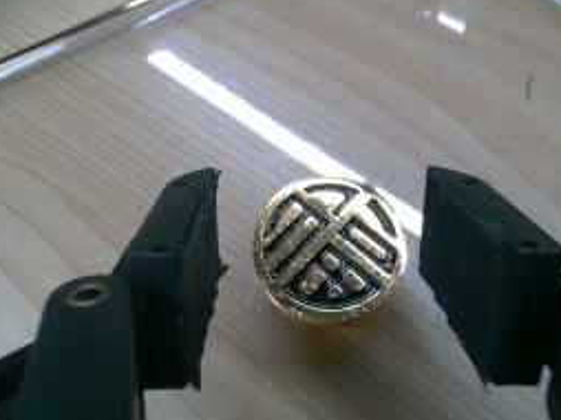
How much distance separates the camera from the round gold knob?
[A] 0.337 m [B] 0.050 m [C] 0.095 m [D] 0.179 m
C
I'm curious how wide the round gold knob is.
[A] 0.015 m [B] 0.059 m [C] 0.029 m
C
